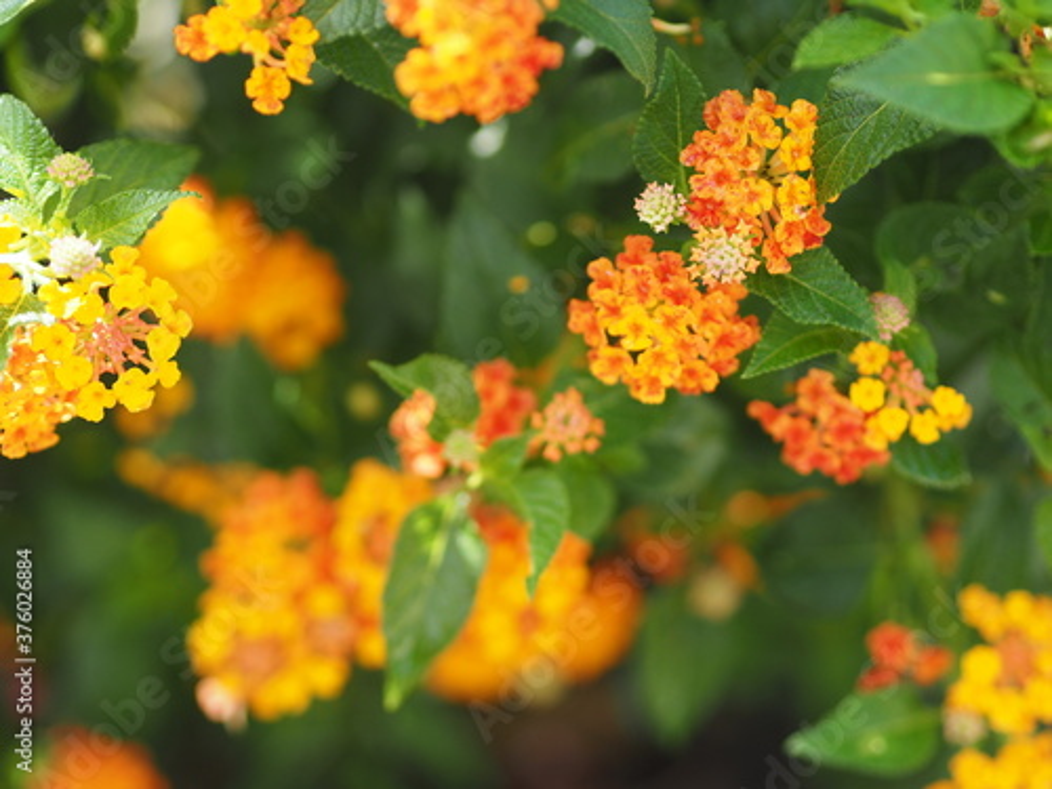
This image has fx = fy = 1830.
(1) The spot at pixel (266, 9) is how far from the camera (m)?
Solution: Close to 0.291 m.
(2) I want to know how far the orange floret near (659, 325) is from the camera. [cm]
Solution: The camera is 29.1 cm from the orange floret near (659, 325).
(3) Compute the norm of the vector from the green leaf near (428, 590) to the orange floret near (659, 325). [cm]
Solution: Estimated: 7.6 cm.
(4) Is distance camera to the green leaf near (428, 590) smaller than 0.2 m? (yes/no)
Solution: No.
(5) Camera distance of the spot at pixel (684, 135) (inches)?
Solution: Roughly 11.6 in from the viewpoint.
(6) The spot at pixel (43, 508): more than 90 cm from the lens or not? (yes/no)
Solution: No.
